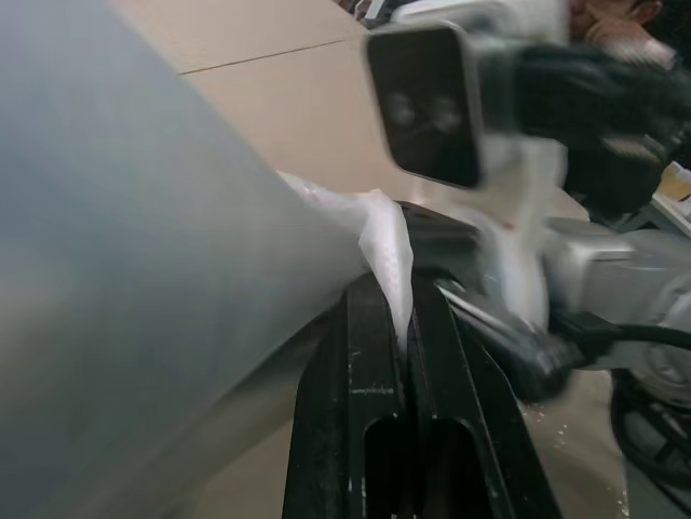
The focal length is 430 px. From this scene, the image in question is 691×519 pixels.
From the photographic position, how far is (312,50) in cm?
38.8

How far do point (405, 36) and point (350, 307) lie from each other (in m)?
0.07

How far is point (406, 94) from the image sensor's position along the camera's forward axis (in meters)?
0.11

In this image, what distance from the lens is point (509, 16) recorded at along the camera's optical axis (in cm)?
10.2

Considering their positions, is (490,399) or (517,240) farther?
(517,240)

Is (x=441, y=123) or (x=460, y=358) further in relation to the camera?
(x=441, y=123)

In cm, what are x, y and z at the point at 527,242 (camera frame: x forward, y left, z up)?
(13.4, -5.9, 0.6)

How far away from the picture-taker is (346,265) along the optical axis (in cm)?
8.9

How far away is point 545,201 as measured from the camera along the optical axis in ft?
0.43

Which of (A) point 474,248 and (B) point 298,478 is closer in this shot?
(B) point 298,478

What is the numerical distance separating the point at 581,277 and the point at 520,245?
0.03 meters

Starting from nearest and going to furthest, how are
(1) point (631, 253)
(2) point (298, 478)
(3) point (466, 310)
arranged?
(2) point (298, 478) → (3) point (466, 310) → (1) point (631, 253)

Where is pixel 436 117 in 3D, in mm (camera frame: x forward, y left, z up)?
(109, -24, 37)

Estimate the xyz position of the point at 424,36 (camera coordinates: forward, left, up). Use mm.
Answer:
(101, -20, 55)

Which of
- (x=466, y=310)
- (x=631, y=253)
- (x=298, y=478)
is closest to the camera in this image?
(x=298, y=478)

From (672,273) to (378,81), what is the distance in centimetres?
14.6

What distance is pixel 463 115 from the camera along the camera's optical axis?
104 mm

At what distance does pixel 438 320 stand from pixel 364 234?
0.084ft

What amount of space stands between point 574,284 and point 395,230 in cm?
9.3

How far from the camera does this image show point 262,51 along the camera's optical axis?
1.096 ft

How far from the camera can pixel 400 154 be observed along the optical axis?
0.12 metres

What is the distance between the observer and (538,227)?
13.6cm
